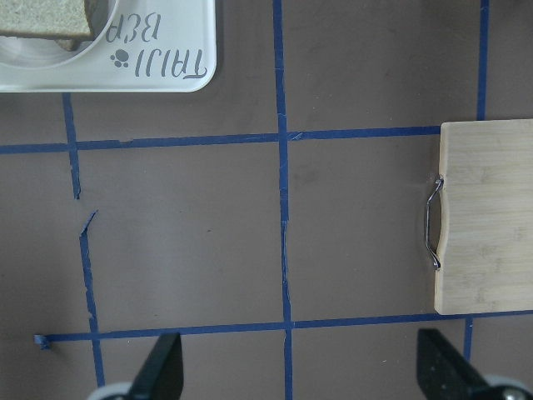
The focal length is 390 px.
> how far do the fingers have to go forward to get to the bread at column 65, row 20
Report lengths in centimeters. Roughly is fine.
About 25 cm
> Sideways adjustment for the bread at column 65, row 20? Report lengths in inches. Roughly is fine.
Left by 9 in
